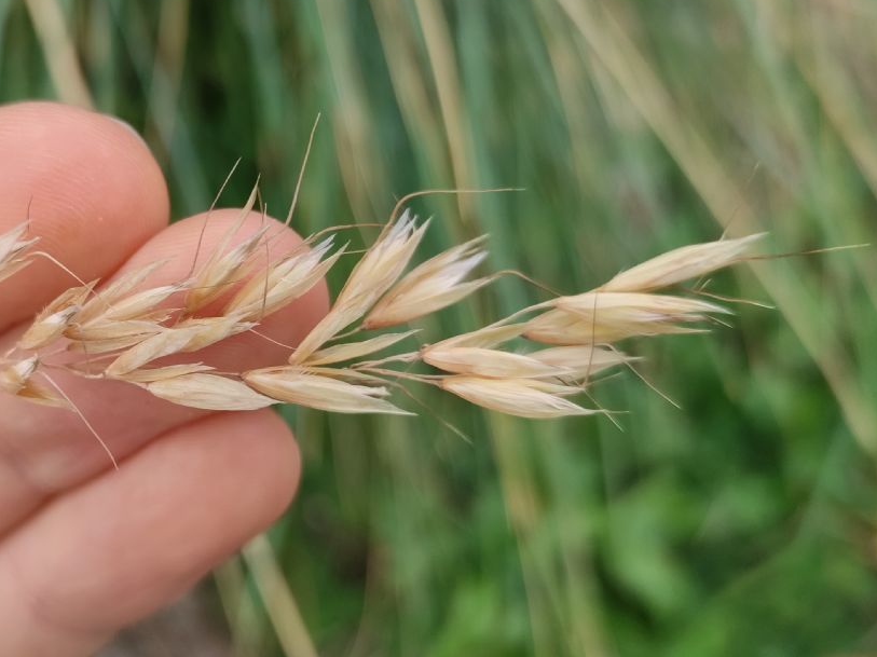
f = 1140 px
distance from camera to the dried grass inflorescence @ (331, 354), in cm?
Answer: 11.1 centimetres
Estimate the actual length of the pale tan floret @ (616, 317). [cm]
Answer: 1.9 centimetres
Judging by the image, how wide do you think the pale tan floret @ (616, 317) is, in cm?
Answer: 0.4 centimetres
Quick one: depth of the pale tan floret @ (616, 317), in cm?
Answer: 10.7 centimetres
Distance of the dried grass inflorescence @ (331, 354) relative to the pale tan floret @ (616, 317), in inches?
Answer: 1.1 inches
